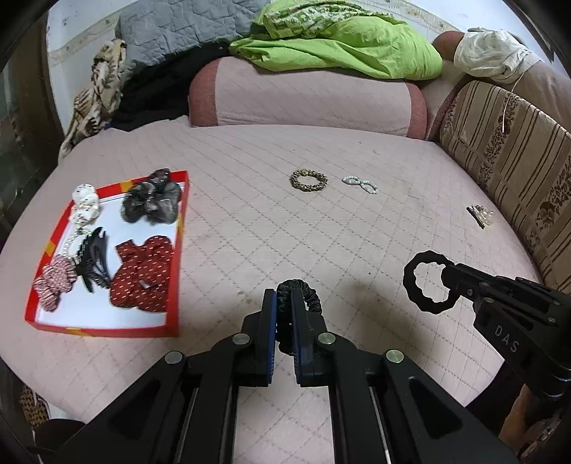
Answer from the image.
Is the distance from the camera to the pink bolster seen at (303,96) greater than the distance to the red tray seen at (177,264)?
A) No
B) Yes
B
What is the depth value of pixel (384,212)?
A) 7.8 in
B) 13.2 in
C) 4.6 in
B
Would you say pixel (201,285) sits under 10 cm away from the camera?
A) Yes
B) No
B
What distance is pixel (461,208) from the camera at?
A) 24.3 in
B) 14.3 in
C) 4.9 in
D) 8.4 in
B
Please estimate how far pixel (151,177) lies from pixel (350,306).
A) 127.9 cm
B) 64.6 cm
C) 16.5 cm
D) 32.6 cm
D
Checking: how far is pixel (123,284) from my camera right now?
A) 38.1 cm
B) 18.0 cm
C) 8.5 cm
B
